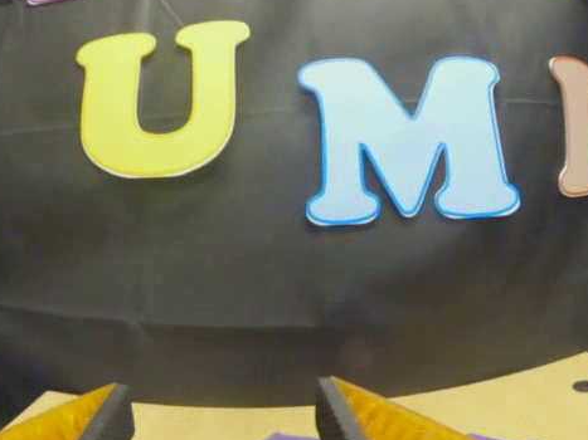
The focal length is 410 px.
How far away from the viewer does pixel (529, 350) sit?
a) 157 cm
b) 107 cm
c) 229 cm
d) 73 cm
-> d)
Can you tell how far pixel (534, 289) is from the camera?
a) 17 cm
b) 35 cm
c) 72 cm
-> c)
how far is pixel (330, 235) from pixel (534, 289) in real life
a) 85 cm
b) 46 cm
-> b)
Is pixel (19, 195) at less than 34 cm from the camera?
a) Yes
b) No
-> b)
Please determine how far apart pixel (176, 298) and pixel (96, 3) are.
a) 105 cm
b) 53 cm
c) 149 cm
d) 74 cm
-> d)
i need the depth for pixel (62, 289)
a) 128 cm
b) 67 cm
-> b)
